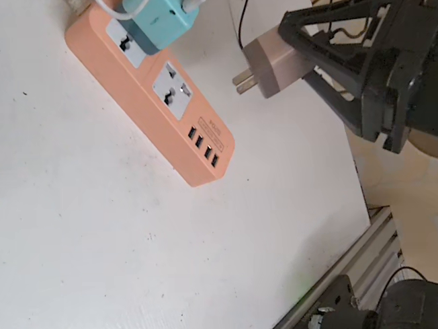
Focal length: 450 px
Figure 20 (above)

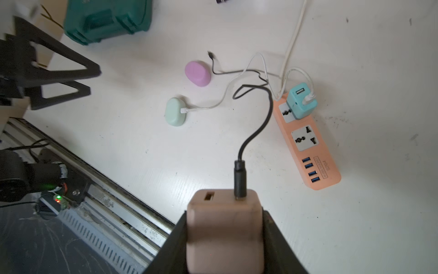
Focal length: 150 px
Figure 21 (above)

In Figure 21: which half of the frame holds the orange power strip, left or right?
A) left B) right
B
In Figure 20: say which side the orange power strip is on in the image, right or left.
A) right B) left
B
